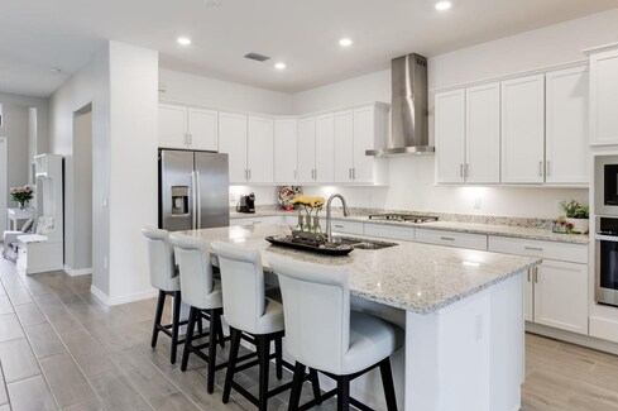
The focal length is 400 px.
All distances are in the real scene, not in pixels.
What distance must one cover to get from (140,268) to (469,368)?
3.98 meters

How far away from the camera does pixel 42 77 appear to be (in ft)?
19.9

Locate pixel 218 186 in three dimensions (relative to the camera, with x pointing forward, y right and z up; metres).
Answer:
(5.19, -1.16, 0.25)

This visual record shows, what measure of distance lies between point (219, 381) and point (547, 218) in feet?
10.8

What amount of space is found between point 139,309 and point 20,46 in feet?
10.7

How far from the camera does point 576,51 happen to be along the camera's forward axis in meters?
3.50

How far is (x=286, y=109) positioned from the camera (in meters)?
6.86

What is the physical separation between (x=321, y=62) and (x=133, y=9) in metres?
2.26

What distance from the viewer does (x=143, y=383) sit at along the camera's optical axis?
2.80 meters

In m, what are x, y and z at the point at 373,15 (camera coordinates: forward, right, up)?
(3.54, 0.60, 1.74)

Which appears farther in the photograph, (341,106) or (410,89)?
(341,106)

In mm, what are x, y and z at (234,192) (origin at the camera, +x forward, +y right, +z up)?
(6259, -1146, 205)

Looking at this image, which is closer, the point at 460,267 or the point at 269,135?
the point at 460,267

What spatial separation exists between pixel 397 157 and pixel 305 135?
61.6 inches

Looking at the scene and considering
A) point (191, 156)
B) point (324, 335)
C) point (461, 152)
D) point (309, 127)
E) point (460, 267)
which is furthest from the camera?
point (309, 127)

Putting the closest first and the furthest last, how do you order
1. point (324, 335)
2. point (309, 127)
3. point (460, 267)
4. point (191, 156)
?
point (324, 335) < point (460, 267) < point (191, 156) < point (309, 127)

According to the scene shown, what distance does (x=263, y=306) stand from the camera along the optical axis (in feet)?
7.31

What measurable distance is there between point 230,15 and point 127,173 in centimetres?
209

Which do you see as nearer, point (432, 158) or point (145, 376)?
point (145, 376)

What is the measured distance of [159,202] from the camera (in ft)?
15.7

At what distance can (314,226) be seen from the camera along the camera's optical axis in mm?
2862

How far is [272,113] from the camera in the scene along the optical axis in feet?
21.9

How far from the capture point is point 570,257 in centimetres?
316
